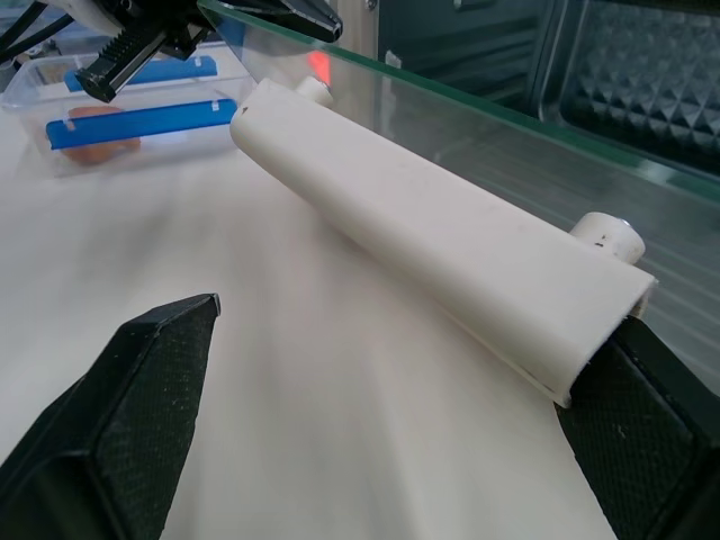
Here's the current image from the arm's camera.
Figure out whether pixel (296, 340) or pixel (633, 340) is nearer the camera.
pixel (633, 340)

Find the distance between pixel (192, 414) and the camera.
8.6 centimetres

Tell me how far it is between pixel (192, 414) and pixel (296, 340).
15.0 centimetres

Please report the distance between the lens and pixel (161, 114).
35.1 centimetres

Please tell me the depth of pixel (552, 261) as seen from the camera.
7.7 centimetres

